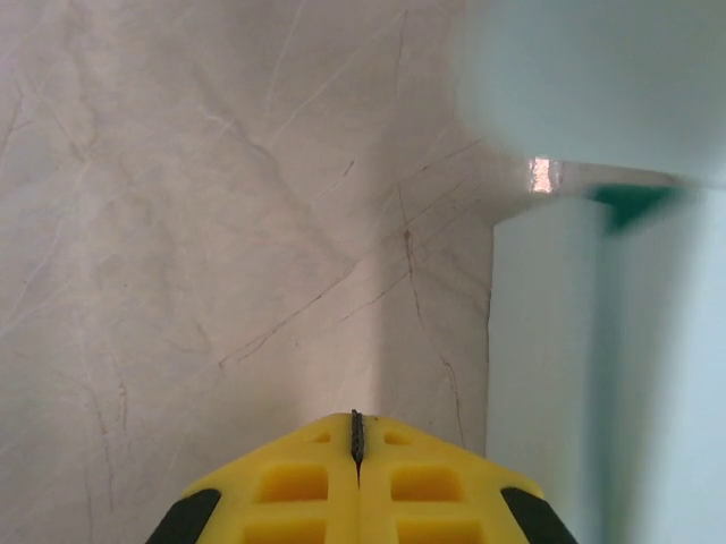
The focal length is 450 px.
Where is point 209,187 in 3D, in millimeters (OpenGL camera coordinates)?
(-37, 22, -112)

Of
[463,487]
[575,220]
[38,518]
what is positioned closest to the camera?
[463,487]

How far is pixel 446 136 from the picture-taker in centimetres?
12.2

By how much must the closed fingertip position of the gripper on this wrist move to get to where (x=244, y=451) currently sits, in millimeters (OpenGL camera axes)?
(-29, -9, -18)

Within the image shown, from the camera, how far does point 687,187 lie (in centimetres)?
13.1

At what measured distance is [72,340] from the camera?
0.106 m

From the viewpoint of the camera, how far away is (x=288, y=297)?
4.48 inches

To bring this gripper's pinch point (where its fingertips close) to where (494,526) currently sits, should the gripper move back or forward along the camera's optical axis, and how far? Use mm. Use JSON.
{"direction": "back", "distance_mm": 38}

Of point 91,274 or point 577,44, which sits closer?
point 91,274

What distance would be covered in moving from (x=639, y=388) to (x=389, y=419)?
8.3 centimetres

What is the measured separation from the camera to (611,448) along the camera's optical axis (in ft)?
0.402

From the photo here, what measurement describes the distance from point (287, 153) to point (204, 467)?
82 mm

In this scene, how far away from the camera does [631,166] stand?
12.9 cm

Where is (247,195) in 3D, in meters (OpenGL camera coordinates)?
(-0.028, 0.020, -0.113)

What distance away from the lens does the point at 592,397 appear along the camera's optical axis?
0.401 ft

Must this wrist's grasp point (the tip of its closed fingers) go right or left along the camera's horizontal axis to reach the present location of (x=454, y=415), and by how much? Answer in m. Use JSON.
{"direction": "right", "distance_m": 0.025}

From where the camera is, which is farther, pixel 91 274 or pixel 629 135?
pixel 629 135

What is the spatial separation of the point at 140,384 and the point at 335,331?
0.049 m

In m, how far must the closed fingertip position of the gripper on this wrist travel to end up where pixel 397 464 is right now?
0.024

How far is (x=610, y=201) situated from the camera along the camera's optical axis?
0.417 feet

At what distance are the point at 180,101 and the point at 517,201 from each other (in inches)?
3.67

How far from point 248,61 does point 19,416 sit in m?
0.103

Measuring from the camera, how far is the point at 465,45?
12.4 centimetres

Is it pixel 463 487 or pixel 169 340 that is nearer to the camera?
pixel 463 487

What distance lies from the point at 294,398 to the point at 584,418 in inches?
3.13

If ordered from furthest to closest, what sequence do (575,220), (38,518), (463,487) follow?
(575,220) → (38,518) → (463,487)

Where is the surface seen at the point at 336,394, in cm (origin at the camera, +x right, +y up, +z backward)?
(-0.5, -3.1, -11.4)
